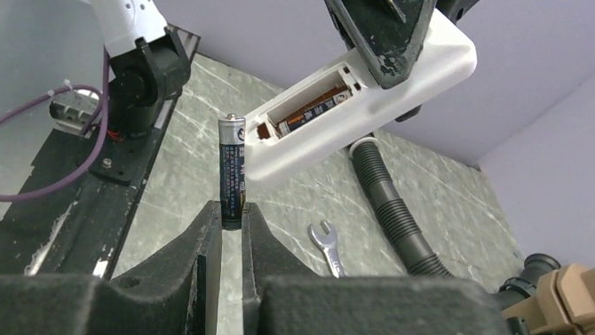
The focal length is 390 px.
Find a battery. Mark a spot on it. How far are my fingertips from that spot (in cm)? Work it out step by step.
Where the fingertips would meet: at (231, 212), depth ≈ 14.9 cm
Battery: at (233, 123), depth ≈ 14.0 cm
Ahead = object depth - fingertip depth = 14.0 - 14.9 = -0.9 cm
Right of the fingertips ≈ 0.1 cm
Down from the fingertips ≈ -3.3 cm
Straight-line distance = √(ahead² + right² + down²) = √((-0.9)² + 0.1² + (-3.3)²) = 3.4 cm
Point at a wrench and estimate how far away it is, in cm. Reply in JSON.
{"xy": [324, 240], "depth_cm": 55.3}
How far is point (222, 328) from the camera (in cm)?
42.2
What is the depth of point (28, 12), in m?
0.615
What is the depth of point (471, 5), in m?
0.232
